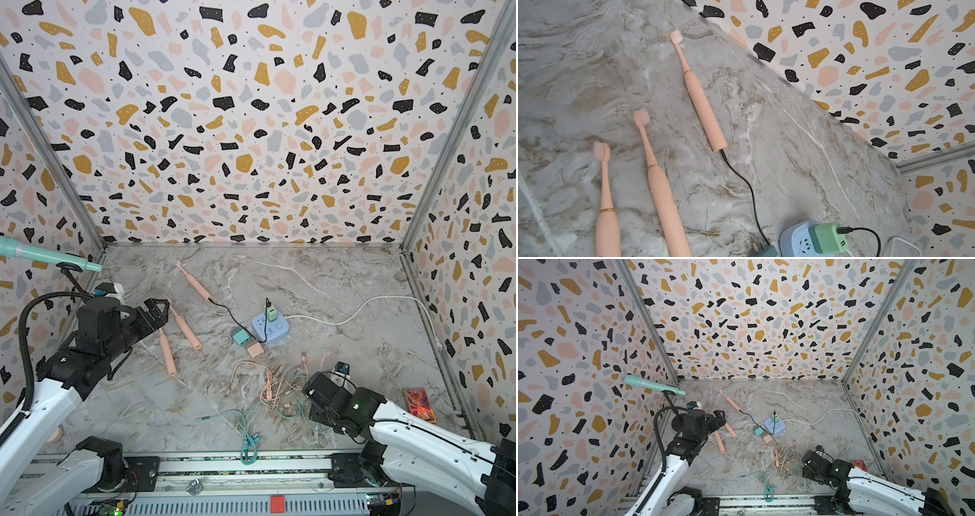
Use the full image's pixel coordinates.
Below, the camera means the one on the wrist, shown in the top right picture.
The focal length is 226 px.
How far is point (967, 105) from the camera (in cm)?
57.8
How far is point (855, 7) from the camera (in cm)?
44.4
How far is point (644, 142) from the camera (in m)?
0.300
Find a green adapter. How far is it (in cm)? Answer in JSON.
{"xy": [827, 238], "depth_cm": 35.7}
